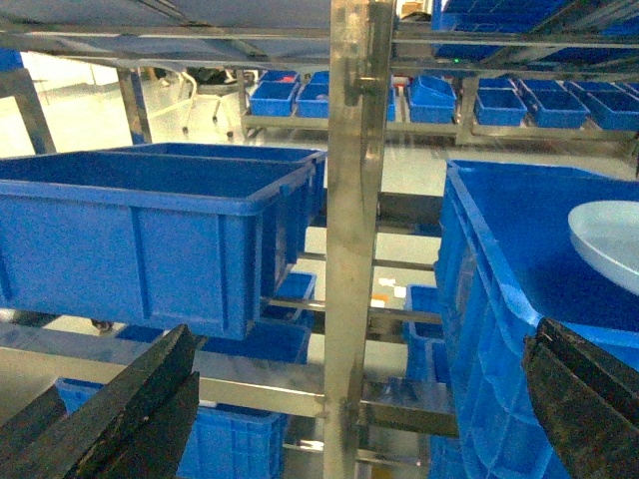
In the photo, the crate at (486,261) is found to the right of the gripper.
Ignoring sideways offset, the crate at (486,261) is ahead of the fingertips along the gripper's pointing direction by 207 mm.
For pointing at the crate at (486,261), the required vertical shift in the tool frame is down.
